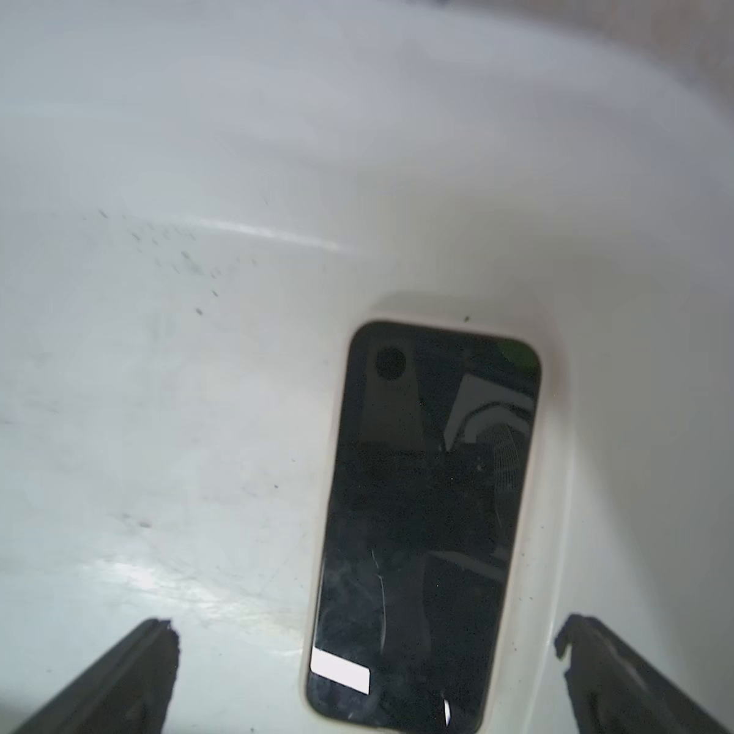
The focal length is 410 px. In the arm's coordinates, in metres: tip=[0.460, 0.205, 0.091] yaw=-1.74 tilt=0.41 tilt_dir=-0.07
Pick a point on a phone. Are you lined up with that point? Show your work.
Phone: at (424, 527)
Going straight down, the gripper lands at: (379, 511)
Error right in the image ≈ 0.018 m
Error up in the image ≈ -0.006 m
Image right, in the arm's axes = (cos(yaw), sin(yaw)) = (cos(-1.74), sin(-1.74)) = (-0.168, -0.986)
Image up, in the arm's axes = (-sin(yaw), cos(yaw)) = (0.986, -0.168)
Move = error right · image right + error up · image up = 0.018 · (-0.168, -0.986) + (-0.006) · (0.986, -0.168) = (-0.009, -0.017) m
Goal = tip + move = (0.460, 0.205) + (-0.009, -0.017) = (0.451, 0.188) m
Length of the move = √((-0.009)² + (-0.017)²) = 0.019 m
Lined up (within 0.02 m)? 0.019 < 0.02, so yes
